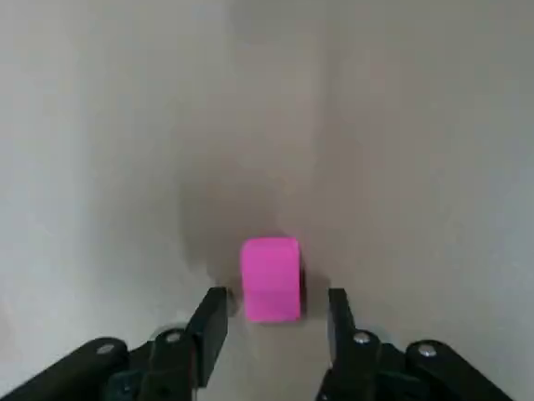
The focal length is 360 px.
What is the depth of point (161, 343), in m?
0.103
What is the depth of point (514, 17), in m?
0.139
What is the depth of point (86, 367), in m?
0.093
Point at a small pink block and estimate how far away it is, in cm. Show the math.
Position in the image: (270, 260)
Edge pixels: (270, 237), (270, 321)
Apparent size = 321 - 237 = 84 px
Physical size ≈ 3.5 cm
Distance from the camera = focal length * physical size / apparent size = 360 * 3.5 / 84 = 15.0 cm
